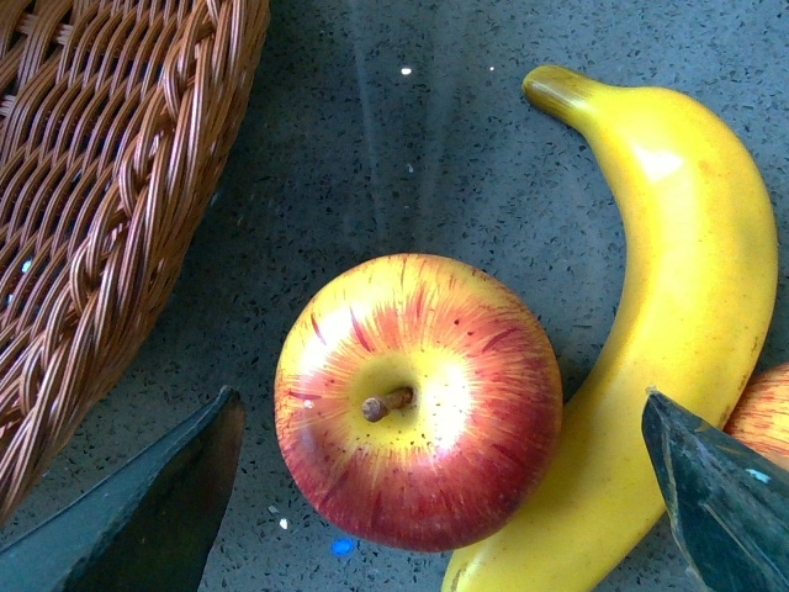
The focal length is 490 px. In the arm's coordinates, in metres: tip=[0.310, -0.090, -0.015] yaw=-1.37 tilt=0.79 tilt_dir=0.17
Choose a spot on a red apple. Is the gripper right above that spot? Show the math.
Red apple: at (417, 389)
Spot straight below the gripper: (433, 407)
Error right in the picture ≈ -0.003 m
Error up in the picture ≈ 0.005 m
Picture right, in the arm's axes = (cos(yaw), sin(yaw)) = (cos(-1.37), sin(-1.37)) = (0.199, -0.980)
Picture up, in the arm's axes = (-sin(yaw), cos(yaw)) = (0.980, 0.199)
Move = error right · picture right + error up · picture up = -0.003 · (0.199, -0.980) + 0.005 · (0.980, 0.199) = (0.004, 0.004) m
Goal = tip + move = (0.310, -0.090) + (0.004, 0.004) = (0.314, -0.086) m
Distance to move = √(0.004² + 0.004²) = 0.006 m
Lined up (within 0.02 m)? 0.006 < 0.02, so yes
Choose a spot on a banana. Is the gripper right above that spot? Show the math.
Banana: at (697, 302)
Spot straight below the gripper: (433, 407)
Error right in the picture ≈ 0.076 m
Error up in the picture ≈ 0.031 m
Picture right, in the arm's axes = (cos(yaw), sin(yaw)) = (cos(-1.37), sin(-1.37)) = (0.199, -0.980)
Picture up, in the arm's axes = (-sin(yaw), cos(yaw)) = (0.980, 0.199)
Move = error right · picture right + error up · picture up = 0.076 · (0.199, -0.980) + 0.031 · (0.980, 0.199) = (0.046, -0.068) m
Goal = tip + move = (0.310, -0.090) + (0.046, -0.068) = (0.356, -0.158) m
Distance to move = √(0.046² + (-0.068)²) = 0.082 m
Lined up (within 0.02 m)? 0.082 ≥ 0.02, so no
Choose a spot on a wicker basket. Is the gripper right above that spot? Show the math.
Wicker basket: at (125, 93)
Spot straight below the gripper: (433, 407)
Error right in the picture ≈ -0.107 m
Error up in the picture ≈ 0.113 m
Picture right, in the arm's axes = (cos(yaw), sin(yaw)) = (cos(-1.37), sin(-1.37)) = (0.199, -0.980)
Picture up, in the arm's axes = (-sin(yaw), cos(yaw)) = (0.980, 0.199)
Move = error right · picture right + error up · picture up = -0.107 · (0.199, -0.980) + 0.113 · (0.980, 0.199) = (0.089, 0.127) m
Goal = tip + move = (0.310, -0.090) + (0.089, 0.127) = (0.399, 0.037) m
Distance to move = √(0.089² + 0.127²) = 0.155 m
Lined up (within 0.02 m)? 0.155 ≥ 0.02, so no
